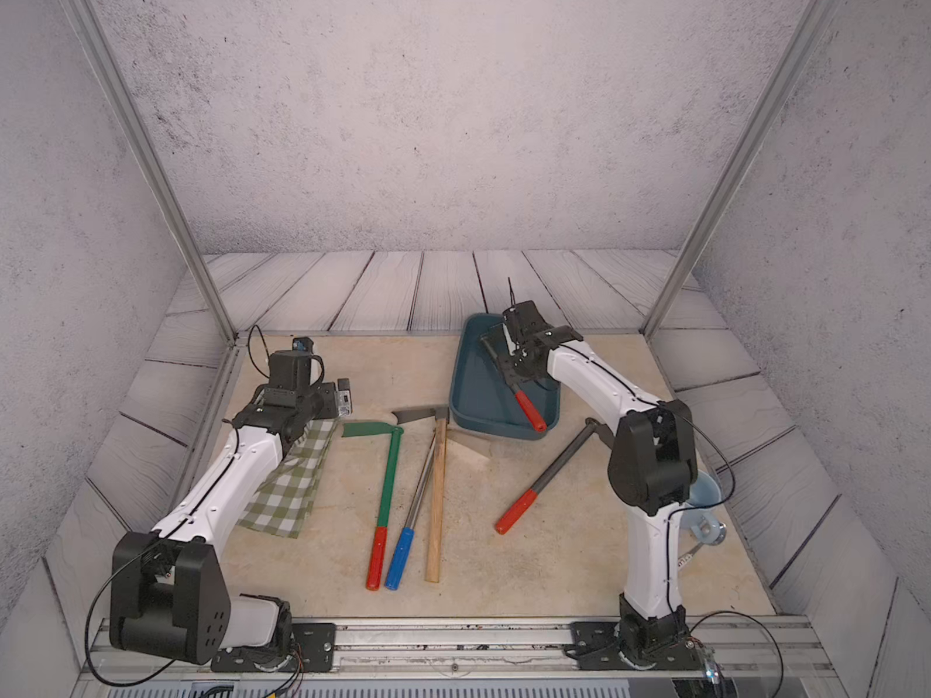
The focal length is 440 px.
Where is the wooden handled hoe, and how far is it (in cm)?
(409, 412), 103.9 cm
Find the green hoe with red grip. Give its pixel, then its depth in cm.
(378, 549), 83.6 cm
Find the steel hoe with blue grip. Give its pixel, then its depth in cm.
(402, 546), 85.1 cm
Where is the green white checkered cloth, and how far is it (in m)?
(284, 506), 0.907 m
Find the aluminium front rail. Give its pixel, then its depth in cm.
(737, 650), 75.9 cm
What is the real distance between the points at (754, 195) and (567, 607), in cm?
87.7
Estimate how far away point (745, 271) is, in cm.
91.1
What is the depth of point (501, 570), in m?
0.84
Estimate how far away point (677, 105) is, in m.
0.83
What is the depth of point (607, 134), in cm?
87.6
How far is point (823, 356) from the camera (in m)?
0.74
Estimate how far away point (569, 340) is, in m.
0.71
